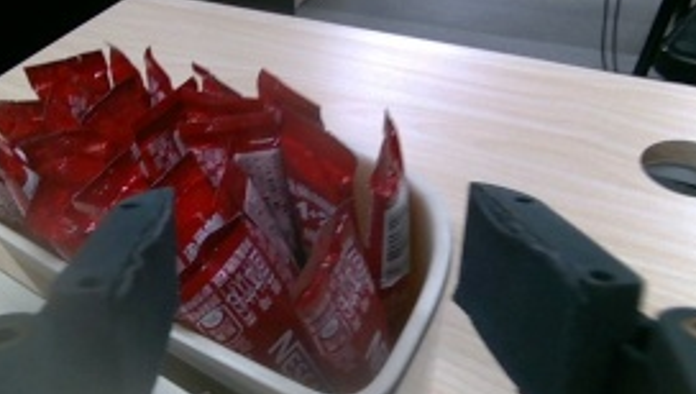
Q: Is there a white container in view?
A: Yes
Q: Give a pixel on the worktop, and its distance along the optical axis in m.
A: (525, 131), 0.385m
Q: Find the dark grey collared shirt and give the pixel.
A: I'd need a view that shows the dark grey collared shirt, and this one doesn't.
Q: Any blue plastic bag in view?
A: No
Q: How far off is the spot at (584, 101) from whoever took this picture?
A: 0.404m
